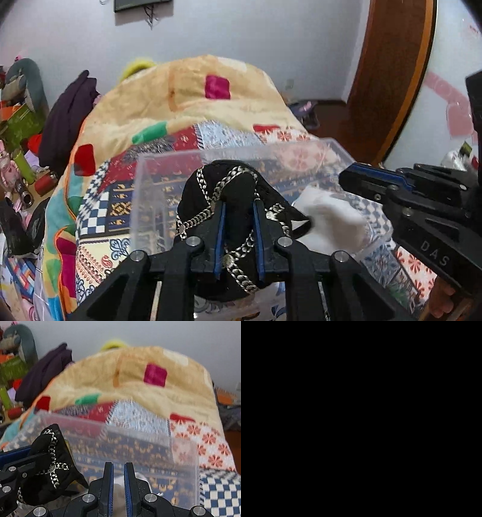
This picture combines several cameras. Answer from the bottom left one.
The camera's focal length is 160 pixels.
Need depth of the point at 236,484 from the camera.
0.209 m.
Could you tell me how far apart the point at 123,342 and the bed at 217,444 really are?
1.246 m.
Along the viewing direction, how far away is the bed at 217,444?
0.354 m.
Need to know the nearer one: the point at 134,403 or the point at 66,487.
The point at 66,487.
